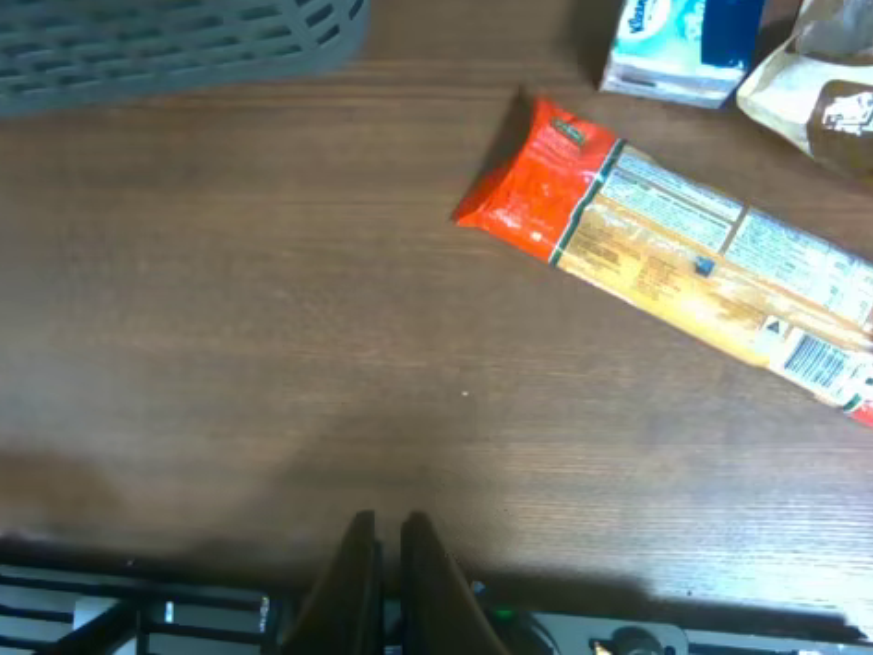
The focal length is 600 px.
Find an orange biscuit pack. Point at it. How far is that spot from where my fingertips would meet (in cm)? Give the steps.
Where the fingertips would meet: at (393, 540), depth ≈ 9.5 cm
Orange biscuit pack: at (809, 312), depth ≈ 32.4 cm
Ahead = object depth − fingertip depth = 32.4 − 9.5 = 22.9 cm
Right of the fingertips ≈ 22.7 cm
Down from the fingertips ≈ -3.9 cm
Total distance = √(ahead² + right² + down²) = √(22.9² + 22.7² + (-3.9)²) = 32.5 cm
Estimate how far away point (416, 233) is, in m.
0.40
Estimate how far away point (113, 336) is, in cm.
42.8
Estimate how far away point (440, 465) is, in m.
0.38
